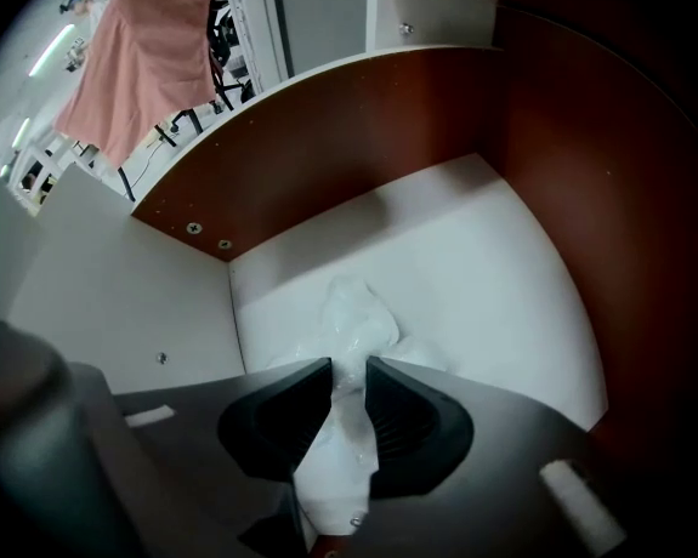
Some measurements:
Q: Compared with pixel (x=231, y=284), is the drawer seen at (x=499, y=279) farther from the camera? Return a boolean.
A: False
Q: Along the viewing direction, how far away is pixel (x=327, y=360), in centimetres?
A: 10.7 centimetres.
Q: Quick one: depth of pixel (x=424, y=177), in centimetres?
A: 13.7 centimetres.
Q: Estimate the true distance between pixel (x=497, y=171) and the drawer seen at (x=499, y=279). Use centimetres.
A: 10.4 centimetres.
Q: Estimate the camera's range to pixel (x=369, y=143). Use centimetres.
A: 10.7 centimetres.
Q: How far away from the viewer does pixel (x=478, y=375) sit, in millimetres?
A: 94 millimetres.
